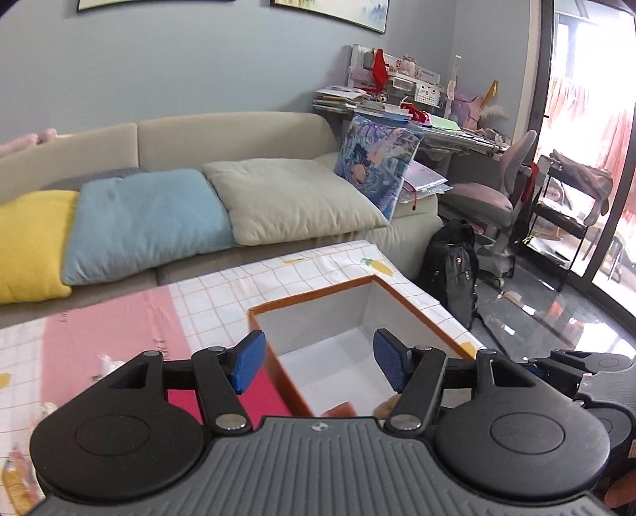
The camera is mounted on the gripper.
A string stretched from the surface at [522, 463] to the surface at [531, 251] would measure 211 cm.
Between the surface at [306, 264] and the surface at [393, 208], the one closer to the camera is the surface at [306, 264].
The scene depth at the surface at [522, 463] is 4 cm.
Looking through the camera, the surface at [553, 114] is about 142 cm away.
The camera sees the surface at [531, 251] at a depth of 163 cm.
